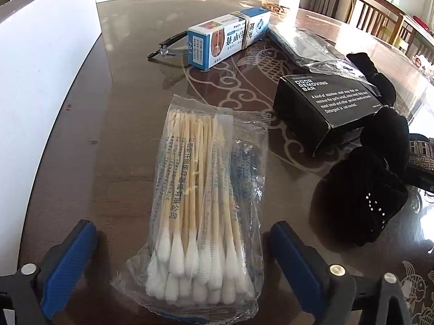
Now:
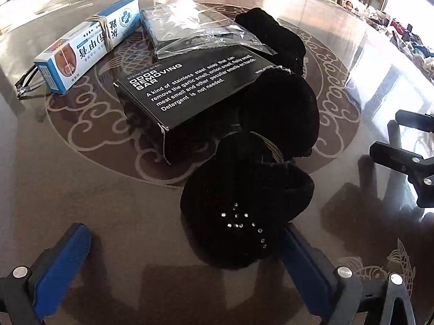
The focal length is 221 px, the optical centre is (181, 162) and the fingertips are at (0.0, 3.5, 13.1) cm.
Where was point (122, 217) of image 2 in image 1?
[277, 192]
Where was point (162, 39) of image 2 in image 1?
[304, 56]
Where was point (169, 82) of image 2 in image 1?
[323, 93]
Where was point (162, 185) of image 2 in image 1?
[307, 172]
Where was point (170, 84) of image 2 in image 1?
[324, 95]
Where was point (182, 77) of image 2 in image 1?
[331, 93]
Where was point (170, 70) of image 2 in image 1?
[321, 84]
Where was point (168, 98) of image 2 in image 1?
[327, 105]
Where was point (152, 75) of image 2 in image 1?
[310, 83]
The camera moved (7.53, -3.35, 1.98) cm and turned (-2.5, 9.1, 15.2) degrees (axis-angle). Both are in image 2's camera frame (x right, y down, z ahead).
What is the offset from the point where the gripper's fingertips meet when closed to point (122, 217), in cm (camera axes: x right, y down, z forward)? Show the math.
Same point in image 1: (277, 192)
Lens distortion: too large to triangulate
Estimated depth: about 12.0 cm
Right of the camera: about -3.4 cm
Down from the camera: about 3.1 cm
From the fingertips = (right, down, depth) - fingertips = (-3.4, 3.1, 12.0) - (0.0, 3.5, 13.1) = (-3.4, -0.4, -1.1) cm
Between the fingers? maybe
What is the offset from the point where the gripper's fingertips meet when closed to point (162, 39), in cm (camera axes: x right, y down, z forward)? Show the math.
Same point in image 1: (304, 56)
Lens distortion: too large to triangulate
Estimated depth: about 17.4 cm
Right of the camera: about -1.7 cm
Down from the camera: about -10.9 cm
From the fingertips = (right, down, depth) - fingertips = (-1.7, -10.9, 17.4) - (0.0, 3.5, 13.1) = (-1.7, -14.4, 4.3) cm
Between the fingers? no
